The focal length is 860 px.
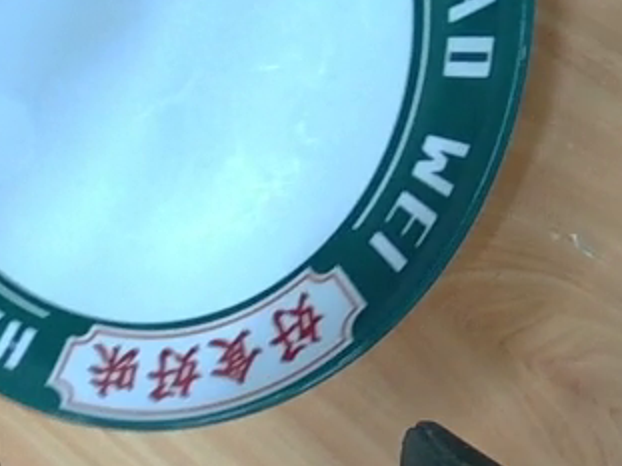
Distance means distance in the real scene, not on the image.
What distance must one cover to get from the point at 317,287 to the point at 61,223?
0.252 feet

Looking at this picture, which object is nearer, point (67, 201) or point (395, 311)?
point (395, 311)

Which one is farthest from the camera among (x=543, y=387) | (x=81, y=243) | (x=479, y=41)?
(x=81, y=243)

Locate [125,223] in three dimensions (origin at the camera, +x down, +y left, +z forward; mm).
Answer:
(-3, 50, 229)

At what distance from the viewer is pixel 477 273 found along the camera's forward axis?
214 mm

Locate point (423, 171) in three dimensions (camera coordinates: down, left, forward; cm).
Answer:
(-1.3, -2.4, 19.8)

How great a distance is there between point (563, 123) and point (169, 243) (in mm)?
101

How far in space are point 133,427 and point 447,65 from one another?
0.116m

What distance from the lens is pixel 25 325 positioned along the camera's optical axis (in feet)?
0.767

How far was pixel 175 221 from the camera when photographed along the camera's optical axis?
0.741 feet

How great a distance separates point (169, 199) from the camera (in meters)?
0.226

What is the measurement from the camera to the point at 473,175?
18.9 cm

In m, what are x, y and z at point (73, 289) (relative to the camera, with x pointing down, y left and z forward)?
(0.016, 0.067, 0.235)

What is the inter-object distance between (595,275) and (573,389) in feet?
0.092

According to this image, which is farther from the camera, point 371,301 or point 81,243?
point 81,243

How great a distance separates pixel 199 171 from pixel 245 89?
24 millimetres

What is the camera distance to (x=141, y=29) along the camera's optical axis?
223 millimetres

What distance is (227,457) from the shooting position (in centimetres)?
23.6

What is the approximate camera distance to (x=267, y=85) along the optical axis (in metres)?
0.216

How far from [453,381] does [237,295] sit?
0.059 meters

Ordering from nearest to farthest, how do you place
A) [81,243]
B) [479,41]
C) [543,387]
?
[479,41] → [543,387] → [81,243]

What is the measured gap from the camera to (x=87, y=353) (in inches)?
8.96

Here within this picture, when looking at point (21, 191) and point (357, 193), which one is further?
point (21, 191)
